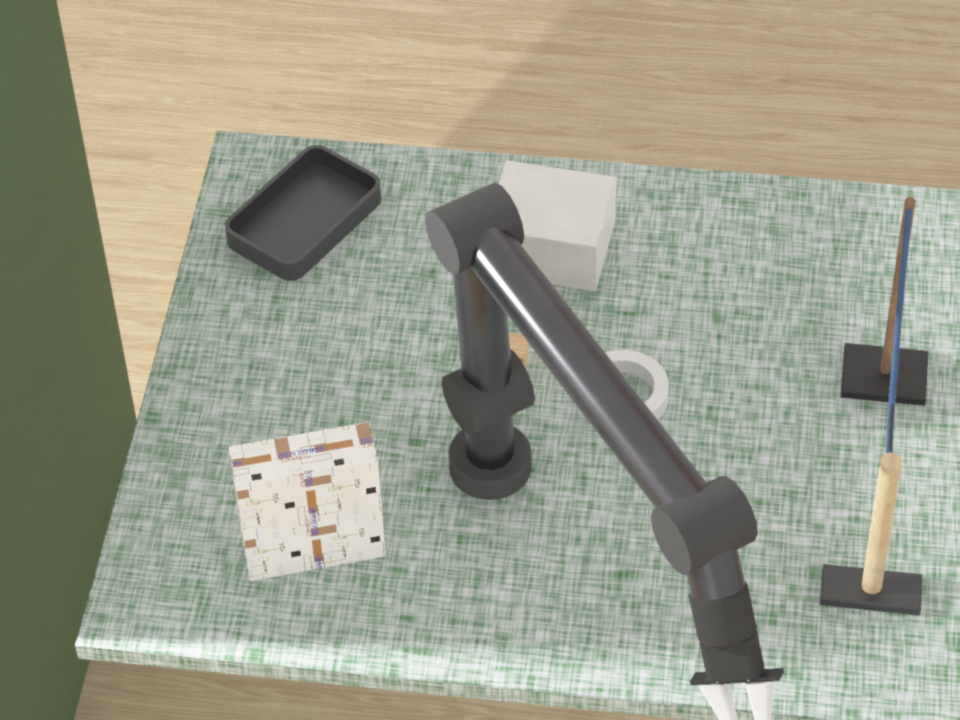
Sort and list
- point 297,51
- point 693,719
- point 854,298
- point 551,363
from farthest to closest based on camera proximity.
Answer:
point 297,51 → point 854,298 → point 693,719 → point 551,363

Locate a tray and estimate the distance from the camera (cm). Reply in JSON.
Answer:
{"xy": [303, 212], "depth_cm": 343.7}

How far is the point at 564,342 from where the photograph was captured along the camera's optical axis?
2.773 meters

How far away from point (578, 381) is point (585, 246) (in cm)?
55.0

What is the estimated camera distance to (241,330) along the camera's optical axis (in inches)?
130.48

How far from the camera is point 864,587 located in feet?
9.907

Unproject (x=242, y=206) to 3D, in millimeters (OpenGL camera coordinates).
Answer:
(-303, 196, -3407)

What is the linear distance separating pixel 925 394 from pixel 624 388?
0.598 meters

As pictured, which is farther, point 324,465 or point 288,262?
point 288,262

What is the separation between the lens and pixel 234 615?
303.9 cm

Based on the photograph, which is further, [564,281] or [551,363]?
[564,281]

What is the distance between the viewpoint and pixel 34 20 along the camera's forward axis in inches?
130.69

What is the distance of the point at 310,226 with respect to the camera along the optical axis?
11.224 feet

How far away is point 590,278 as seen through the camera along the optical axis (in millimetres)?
3326

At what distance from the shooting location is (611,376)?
2.755 m

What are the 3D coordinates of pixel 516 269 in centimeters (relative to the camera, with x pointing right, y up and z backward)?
(3.8, 9.5, -281.3)

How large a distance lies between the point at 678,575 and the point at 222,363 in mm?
635

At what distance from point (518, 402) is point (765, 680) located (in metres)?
0.484
